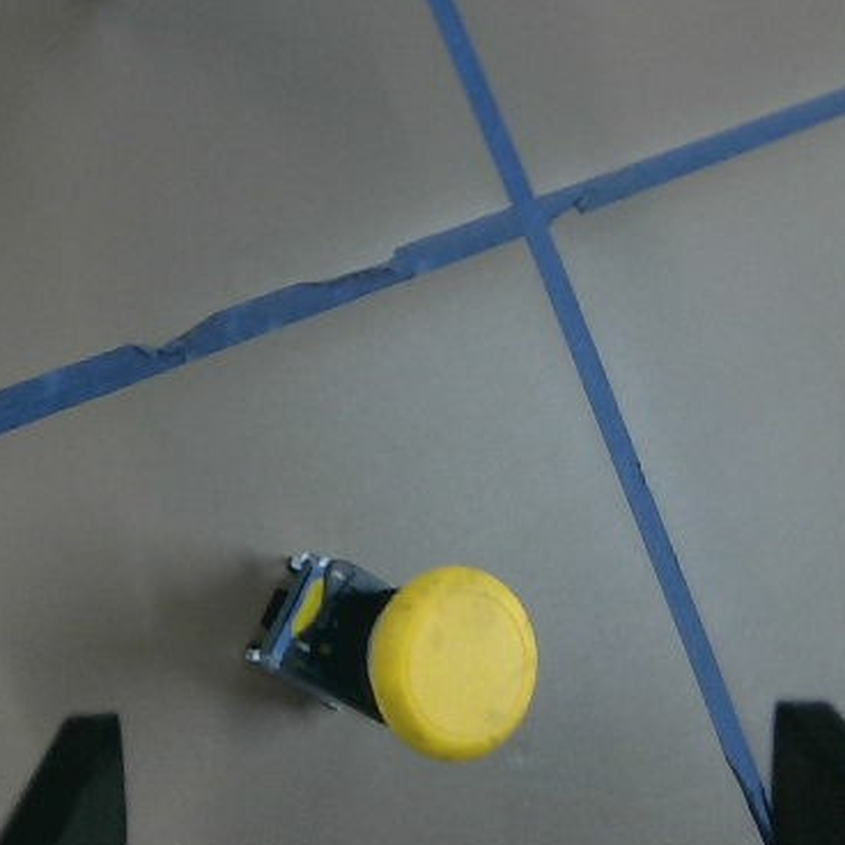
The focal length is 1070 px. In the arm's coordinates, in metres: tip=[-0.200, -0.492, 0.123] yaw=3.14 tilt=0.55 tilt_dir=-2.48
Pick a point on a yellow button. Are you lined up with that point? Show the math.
Yellow button: pixel (455, 657)
Going straight down, the gripper lands at: (201, 674)
Offset right in the picture ≈ 0.024 m
Offset up in the picture ≈ 0.007 m
Picture right, in the arm's axes = (cos(yaw), sin(yaw)) = (cos(3.14), sin(3.14)) = (-1.000, 0.002)
Picture up, in the arm's axes = (-sin(yaw), cos(yaw)) = (-0.002, -1.000)
Move = offset right × picture right + offset up × picture up = 0.024 × (-1.000, 0.002) + 0.007 × (-0.002, -1.000) = (-0.024, -0.007) m
Target = tip + move = (-0.200, -0.492) + (-0.024, -0.007) = (-0.224, -0.499) m
Length of the move = √((-0.024)² + (-0.007)²) = 0.025 m
Lined up (within 0.02 m)? 0.025 ≥ 0.02, so no
